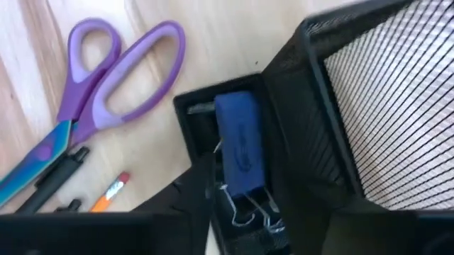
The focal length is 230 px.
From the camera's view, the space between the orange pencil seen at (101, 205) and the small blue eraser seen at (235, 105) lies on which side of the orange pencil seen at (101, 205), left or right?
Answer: right
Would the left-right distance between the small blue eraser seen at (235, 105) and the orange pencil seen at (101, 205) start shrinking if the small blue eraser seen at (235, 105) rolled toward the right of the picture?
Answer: no
